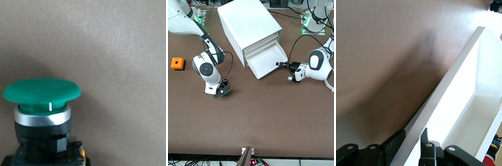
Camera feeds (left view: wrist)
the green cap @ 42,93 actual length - 3.8 cm
